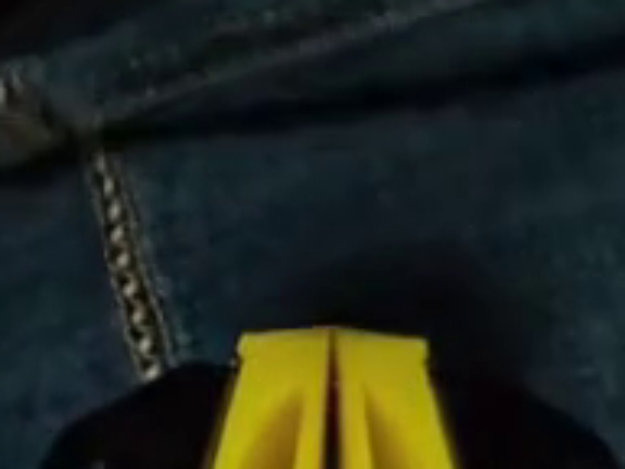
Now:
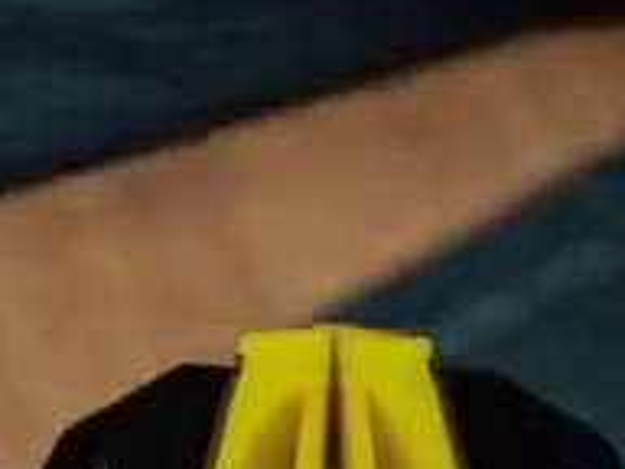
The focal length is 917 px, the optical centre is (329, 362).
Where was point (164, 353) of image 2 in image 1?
out of view
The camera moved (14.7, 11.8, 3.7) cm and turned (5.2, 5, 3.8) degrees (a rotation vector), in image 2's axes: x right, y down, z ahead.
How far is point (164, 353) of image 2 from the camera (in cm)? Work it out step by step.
In image 1: out of view, so can't triangulate
Depth by eye ≈ 24.3 cm
